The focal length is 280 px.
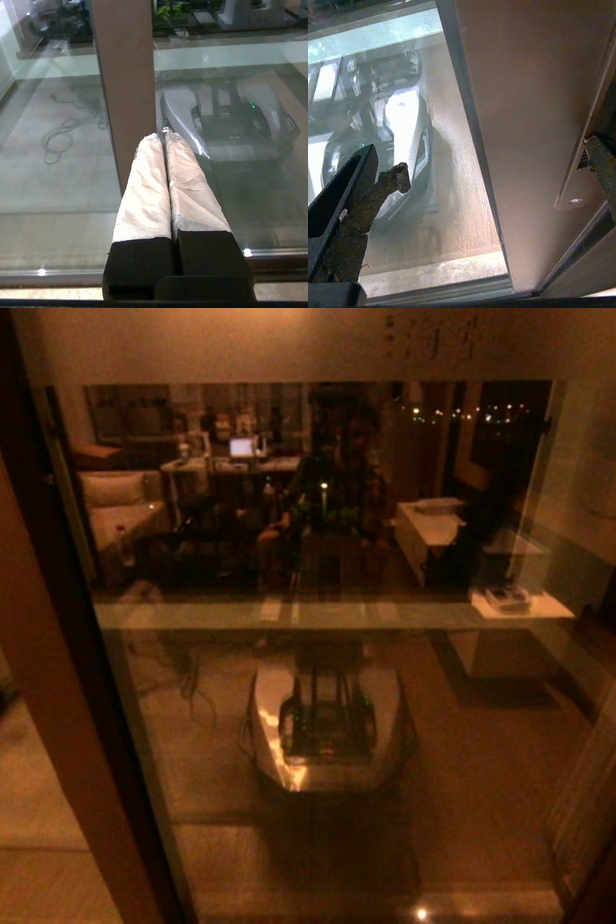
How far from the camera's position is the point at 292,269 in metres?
0.979

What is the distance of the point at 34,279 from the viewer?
94.3 centimetres

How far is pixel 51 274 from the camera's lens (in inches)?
36.84

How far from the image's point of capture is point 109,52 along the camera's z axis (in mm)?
361

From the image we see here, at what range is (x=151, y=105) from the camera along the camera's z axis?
0.425 m

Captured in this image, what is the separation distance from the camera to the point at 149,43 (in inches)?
14.04

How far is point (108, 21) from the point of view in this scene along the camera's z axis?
0.334m
